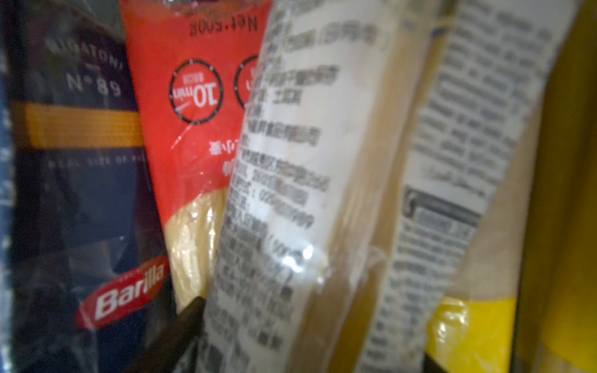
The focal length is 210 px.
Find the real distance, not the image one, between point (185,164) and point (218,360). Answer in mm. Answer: around 63mm
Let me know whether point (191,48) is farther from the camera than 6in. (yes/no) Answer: no
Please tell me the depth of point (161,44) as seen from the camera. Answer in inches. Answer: around 3.0in
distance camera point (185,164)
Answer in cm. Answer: around 8.3cm
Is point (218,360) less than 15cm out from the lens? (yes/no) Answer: yes
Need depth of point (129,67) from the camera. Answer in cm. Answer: around 8.5cm
